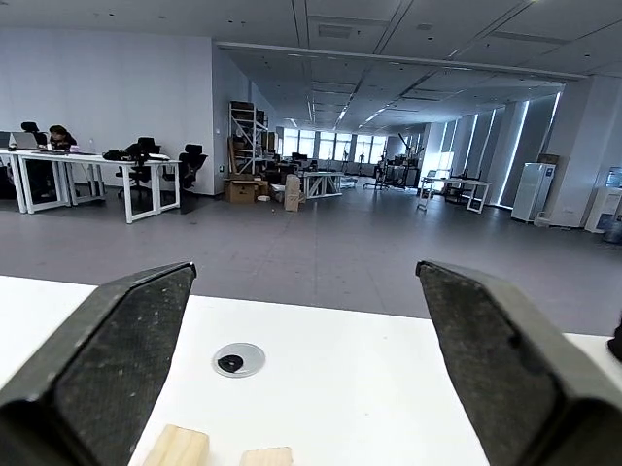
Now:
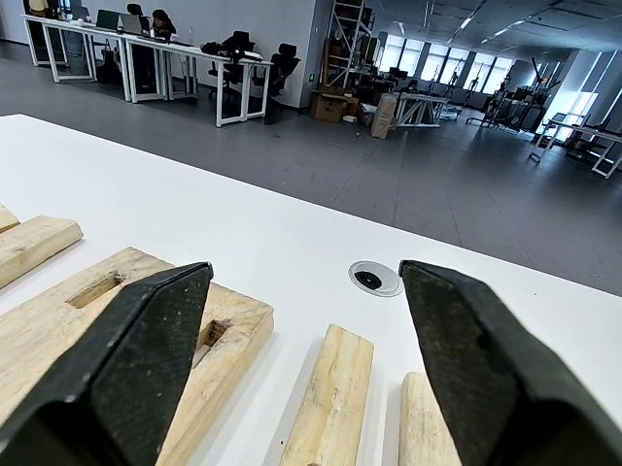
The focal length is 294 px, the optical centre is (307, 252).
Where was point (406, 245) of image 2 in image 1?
[276, 318]
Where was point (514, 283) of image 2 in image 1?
[366, 332]
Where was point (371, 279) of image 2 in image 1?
[234, 361]
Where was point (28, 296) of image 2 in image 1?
out of view
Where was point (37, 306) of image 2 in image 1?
out of view
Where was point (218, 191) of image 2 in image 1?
hidden
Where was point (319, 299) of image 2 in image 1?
[173, 397]
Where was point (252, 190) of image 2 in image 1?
hidden
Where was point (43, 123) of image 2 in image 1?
out of view
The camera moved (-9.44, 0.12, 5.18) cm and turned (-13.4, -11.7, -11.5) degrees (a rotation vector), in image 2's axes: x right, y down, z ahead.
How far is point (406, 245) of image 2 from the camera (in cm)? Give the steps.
Same point in image 1: (276, 318)
Lens distortion: small
Corrected for the turn = (276, 318) rotated by (13.4, 11.7, 11.5) degrees = (331, 247)
Shift in x = 331 - 406 = -75 px
Pixels from centre = 331 - 307 = 24 px
Depth = (focal length · move right - pixels from centre · move ahead) / shift = (294 · (-9.44) - 24 · 5.18) / (-75) = (-2775.36 - 124.32) / (-75) = -2899.68 / (-75) = 38.7 cm
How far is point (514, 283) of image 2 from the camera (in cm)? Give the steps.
Same point in image 1: (366, 332)
Lens distortion: small
Corrected for the turn = (366, 332) rotated by (13.4, 11.7, 11.5) degrees = (417, 280)
Shift in x = 417 - 514 = -97 px
Pixels from centre = 417 - 307 = 110 px
Depth = (focal length · move right - pixels from centre · move ahead) / shift = (294 · (-9.44) - 110 · 5.18) / (-97) = (-2775.36 - 569.8) / (-97) = -3345.16 / (-97) = 34.5 cm
